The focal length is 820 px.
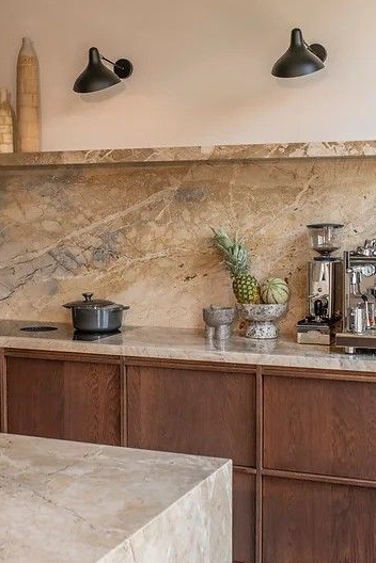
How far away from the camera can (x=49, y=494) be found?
1522 millimetres

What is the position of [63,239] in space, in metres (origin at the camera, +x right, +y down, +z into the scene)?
(-0.61, -0.21, 4.01)

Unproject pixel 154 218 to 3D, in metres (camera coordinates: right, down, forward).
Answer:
(-0.16, -0.30, 3.83)

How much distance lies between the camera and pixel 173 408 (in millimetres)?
3243

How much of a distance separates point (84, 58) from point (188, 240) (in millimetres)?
1023

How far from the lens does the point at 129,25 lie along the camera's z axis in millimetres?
3824

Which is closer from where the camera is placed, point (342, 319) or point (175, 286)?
point (342, 319)

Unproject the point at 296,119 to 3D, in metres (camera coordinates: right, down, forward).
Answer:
(0.47, -0.70, 3.55)

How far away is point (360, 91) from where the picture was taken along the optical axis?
3.46 meters

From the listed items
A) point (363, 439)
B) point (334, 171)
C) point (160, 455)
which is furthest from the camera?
point (334, 171)

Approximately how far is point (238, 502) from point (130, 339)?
2.63 feet

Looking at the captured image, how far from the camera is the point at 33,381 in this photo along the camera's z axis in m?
3.47

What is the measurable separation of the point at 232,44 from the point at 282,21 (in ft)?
0.79

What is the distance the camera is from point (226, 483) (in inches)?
66.8

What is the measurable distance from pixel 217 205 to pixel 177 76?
0.63m

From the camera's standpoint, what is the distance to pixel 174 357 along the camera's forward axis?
3206mm

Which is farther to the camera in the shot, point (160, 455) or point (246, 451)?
point (246, 451)

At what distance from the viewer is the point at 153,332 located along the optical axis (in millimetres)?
3671

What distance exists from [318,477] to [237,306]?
0.86 m

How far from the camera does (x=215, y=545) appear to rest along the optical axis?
164cm

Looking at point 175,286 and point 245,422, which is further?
point 175,286

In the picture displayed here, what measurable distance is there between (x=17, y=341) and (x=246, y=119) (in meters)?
1.40

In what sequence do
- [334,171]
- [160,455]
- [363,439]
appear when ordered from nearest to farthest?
[160,455] → [363,439] → [334,171]
